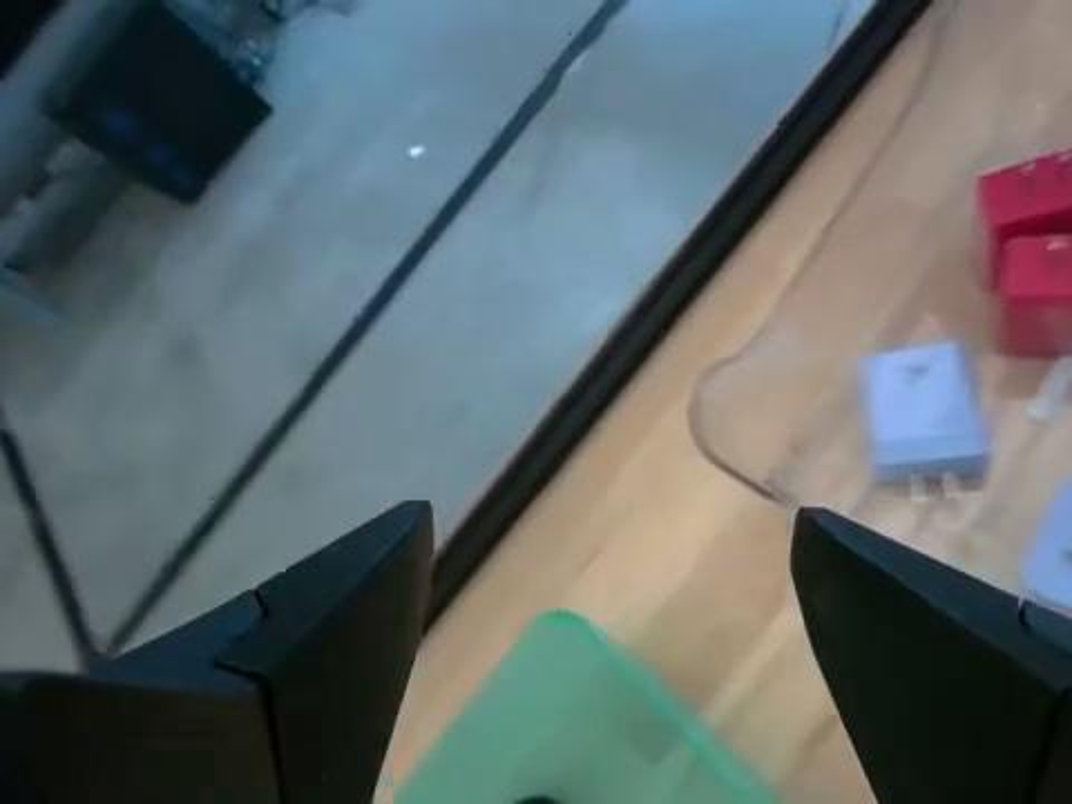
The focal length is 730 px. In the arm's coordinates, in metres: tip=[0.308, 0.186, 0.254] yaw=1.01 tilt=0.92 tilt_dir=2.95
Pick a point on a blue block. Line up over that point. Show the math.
Blue block: at (930, 443)
Going straight down, the gripper lands at: (822, 704)
Gap right in the image ≈ 0.066 m
Gap up in the image ≈ 0.098 m
Image right, in the arm's axes = (cos(yaw), sin(yaw)) = (cos(1.01), sin(1.01)) = (0.532, 0.847)
Image up, in the arm's axes = (-sin(yaw), cos(yaw)) = (-0.847, 0.532)
Move = gap right * image right + gap up * image up = 0.066 * (0.532, 0.847) + 0.098 * (-0.847, 0.532) = (-0.048, 0.108) m
Target = tip + move = (0.308, 0.186) + (-0.048, 0.108) = (0.260, 0.294) m
Length of the move = sqrt((-0.048)^2 + 0.108^2) = 0.118 m
Already lined up (within 0.02 m)? 0.118 >= 0.02, so no
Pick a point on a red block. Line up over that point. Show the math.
Red block: at (1068, 278)
Going straight down, the gripper lands at: (822, 704)
Gap right in the image ≈ 0.127 m
Gap up in the image ≈ 0.145 m
Image right, in the arm's axes = (cos(yaw), sin(yaw)) = (cos(1.01), sin(1.01)) = (0.532, 0.847)
Image up, in the arm's axes = (-sin(yaw), cos(yaw)) = (-0.847, 0.532)
Move = gap right * image right + gap up * image up = 0.127 * (0.532, 0.847) + 0.145 * (-0.847, 0.532) = (-0.055, 0.185) m
Target = tip + move = (0.308, 0.186) + (-0.055, 0.185) = (0.253, 0.371) m
Length of the move = sqrt((-0.055)^2 + 0.185^2) = 0.193 m
Already lined up (within 0.02 m)? 0.193 >= 0.02, so no
